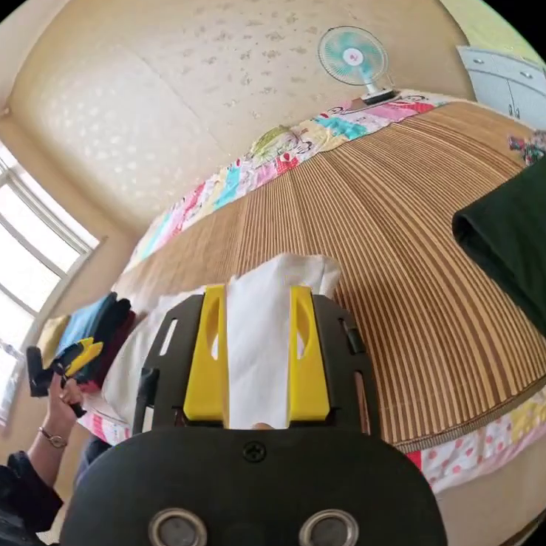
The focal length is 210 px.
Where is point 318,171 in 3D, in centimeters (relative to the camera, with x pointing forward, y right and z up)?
(67.1, 16.0, 35.3)

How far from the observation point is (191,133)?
138.3cm

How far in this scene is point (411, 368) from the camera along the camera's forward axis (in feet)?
0.671

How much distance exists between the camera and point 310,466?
3.8cm

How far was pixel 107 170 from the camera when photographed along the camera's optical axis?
1.486 m

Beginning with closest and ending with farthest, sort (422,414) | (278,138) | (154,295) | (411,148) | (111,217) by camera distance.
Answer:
(422,414)
(411,148)
(154,295)
(278,138)
(111,217)

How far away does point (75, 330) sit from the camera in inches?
21.84

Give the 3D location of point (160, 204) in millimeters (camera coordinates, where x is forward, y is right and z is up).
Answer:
(1795, -1081, 695)

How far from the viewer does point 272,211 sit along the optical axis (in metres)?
0.646

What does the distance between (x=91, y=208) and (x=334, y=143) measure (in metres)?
2.358

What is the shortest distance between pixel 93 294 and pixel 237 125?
6.299 ft

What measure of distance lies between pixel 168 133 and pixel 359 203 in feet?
5.576

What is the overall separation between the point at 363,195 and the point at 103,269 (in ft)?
7.225

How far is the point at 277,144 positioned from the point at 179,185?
3.398 ft

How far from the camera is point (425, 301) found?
0.246 metres

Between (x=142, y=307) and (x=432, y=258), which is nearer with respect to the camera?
(x=432, y=258)

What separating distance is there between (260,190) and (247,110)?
0.992 metres

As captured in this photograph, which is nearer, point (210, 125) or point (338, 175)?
point (338, 175)

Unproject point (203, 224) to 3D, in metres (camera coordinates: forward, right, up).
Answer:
(0.922, -0.320, 0.228)

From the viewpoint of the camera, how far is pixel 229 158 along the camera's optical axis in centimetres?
154.4

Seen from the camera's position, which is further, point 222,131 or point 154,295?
point 222,131

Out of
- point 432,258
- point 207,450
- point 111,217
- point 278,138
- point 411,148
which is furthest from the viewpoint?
point 111,217

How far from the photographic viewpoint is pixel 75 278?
53.70 inches
